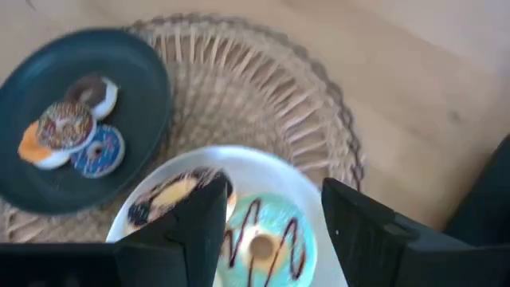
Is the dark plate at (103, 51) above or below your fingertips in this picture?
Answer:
above
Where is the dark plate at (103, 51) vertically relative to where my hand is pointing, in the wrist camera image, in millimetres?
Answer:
up by 52 mm
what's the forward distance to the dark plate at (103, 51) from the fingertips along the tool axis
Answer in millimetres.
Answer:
~203 mm
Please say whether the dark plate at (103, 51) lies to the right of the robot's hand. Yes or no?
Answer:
no
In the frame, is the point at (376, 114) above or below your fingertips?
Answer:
above
